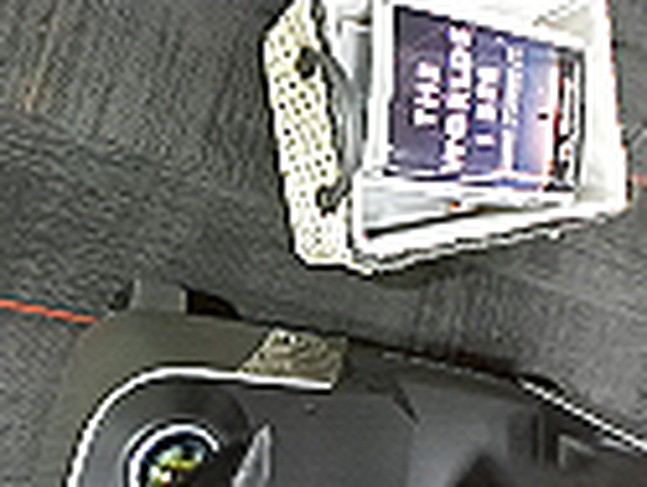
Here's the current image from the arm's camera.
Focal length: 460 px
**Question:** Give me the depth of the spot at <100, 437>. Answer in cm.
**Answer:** 26.1 centimetres.

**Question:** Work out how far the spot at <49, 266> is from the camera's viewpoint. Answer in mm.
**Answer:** Close to 485 millimetres.

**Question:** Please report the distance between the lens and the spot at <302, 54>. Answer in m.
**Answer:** Approximately 0.440 metres.

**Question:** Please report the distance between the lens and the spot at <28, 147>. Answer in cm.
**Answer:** Around 47.5 centimetres.

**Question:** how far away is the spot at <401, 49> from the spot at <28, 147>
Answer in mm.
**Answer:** Roughly 383 millimetres in a straight line.

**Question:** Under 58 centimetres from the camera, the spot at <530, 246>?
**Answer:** no

